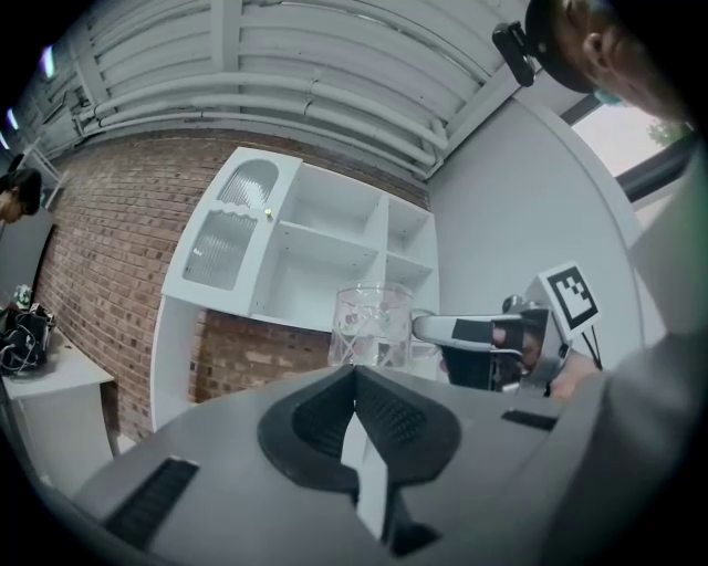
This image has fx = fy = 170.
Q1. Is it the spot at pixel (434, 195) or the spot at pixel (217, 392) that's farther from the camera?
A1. spot at pixel (434, 195)

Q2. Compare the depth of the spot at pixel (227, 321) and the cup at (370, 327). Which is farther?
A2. spot at pixel (227, 321)

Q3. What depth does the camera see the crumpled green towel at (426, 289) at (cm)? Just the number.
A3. no crumpled green towel in view

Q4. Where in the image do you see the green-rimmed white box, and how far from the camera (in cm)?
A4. not found

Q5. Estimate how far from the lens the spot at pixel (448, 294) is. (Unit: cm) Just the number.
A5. 103.9

